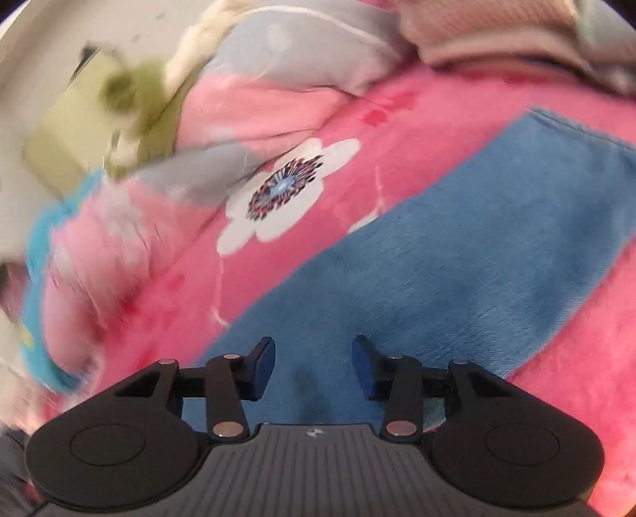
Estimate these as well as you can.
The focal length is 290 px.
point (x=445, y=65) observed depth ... 14 in
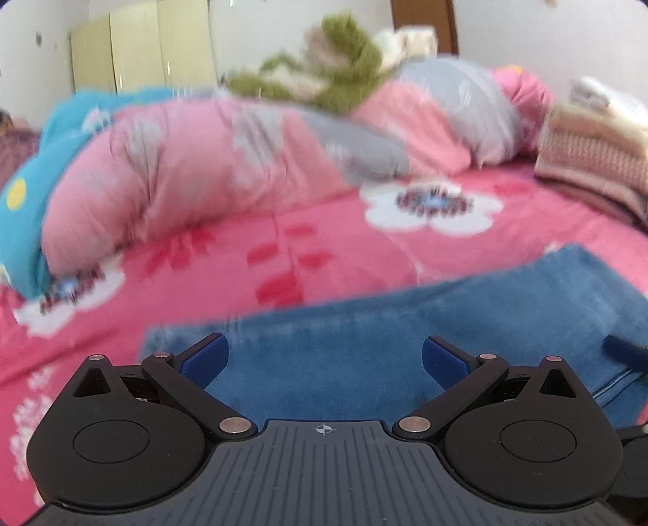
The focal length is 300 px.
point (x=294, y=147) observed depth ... 18 in
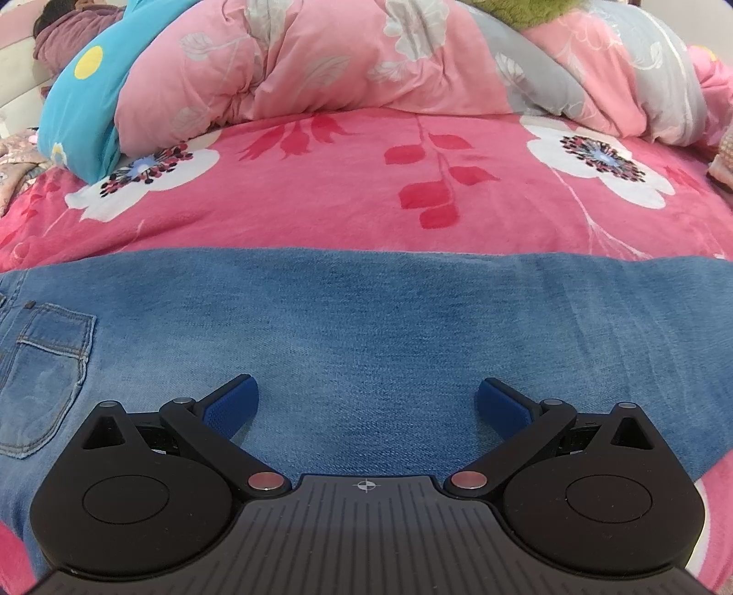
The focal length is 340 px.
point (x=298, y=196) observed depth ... 11 in
